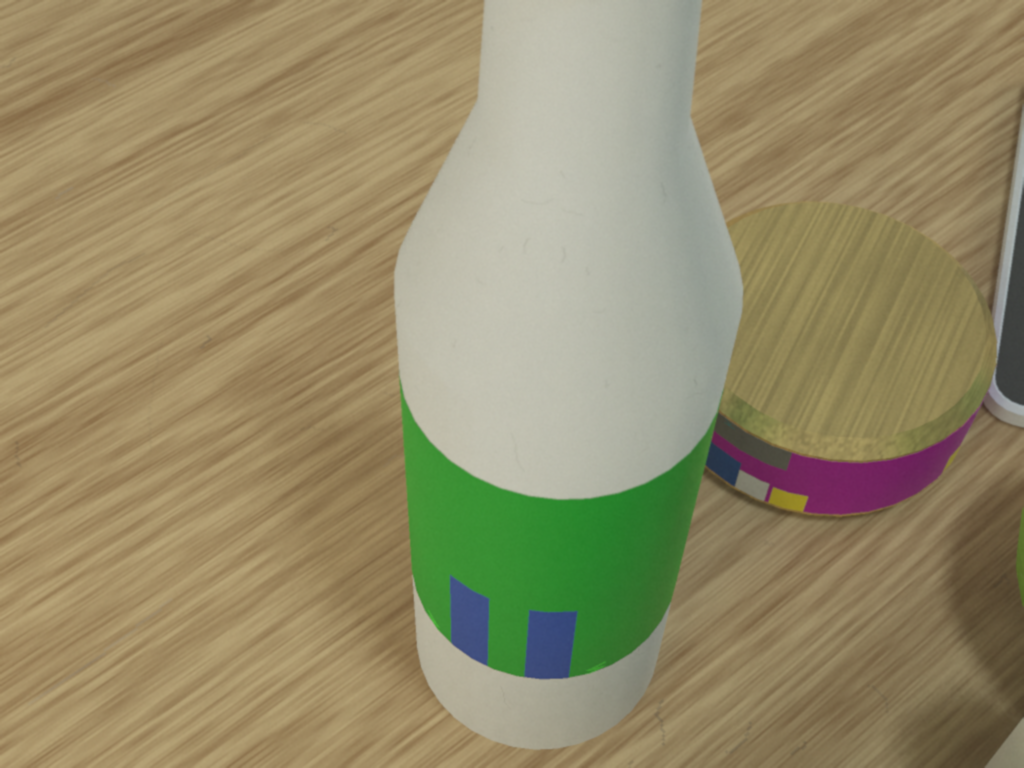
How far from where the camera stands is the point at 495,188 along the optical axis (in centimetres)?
22.0

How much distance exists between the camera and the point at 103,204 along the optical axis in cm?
44.6

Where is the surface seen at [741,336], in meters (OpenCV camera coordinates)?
(0.059, -0.012, 0.379)

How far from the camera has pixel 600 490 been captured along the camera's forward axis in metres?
0.256

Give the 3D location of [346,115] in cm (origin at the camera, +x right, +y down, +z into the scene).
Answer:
(-5.2, -8.5, 47.0)

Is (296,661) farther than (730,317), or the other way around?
(296,661)

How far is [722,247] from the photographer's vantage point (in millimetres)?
240

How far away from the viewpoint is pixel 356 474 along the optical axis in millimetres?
393

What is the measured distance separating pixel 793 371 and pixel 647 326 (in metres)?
0.151

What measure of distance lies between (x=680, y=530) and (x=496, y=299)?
8.4 centimetres

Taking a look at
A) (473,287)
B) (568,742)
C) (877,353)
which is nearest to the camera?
(473,287)

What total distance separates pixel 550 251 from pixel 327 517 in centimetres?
18.2

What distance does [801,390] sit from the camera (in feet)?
1.213

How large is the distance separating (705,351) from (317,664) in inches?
6.36

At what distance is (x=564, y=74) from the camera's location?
19.8 centimetres

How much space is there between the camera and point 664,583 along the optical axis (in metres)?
0.307

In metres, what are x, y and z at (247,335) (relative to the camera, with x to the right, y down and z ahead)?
(-0.075, -0.014, 0.419)

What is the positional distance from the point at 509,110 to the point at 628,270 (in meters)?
0.031

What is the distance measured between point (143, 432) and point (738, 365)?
159 mm

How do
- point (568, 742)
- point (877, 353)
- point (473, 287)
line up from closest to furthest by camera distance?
point (473, 287) < point (568, 742) < point (877, 353)

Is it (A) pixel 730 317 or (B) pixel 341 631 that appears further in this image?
(B) pixel 341 631

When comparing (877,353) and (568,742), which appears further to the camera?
(877,353)

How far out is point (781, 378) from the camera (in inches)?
14.63
